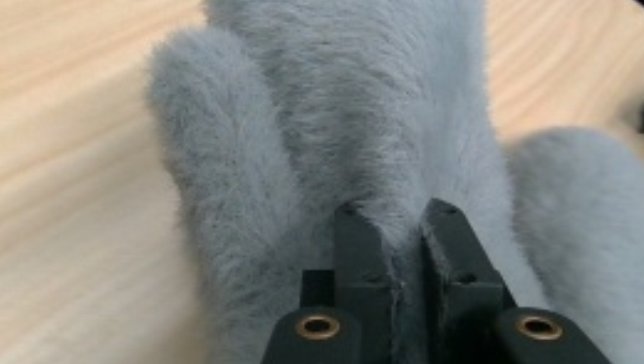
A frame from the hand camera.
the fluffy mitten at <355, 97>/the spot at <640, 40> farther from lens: The spot at <640, 40>
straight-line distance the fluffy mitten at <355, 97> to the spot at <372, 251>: 3.8 cm
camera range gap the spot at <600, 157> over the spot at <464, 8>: 10.1 cm
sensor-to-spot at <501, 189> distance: 14.4 cm
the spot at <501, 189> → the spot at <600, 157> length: 12.9 cm
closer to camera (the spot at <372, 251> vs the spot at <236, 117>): The spot at <372, 251>
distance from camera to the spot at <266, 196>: 11.8 cm
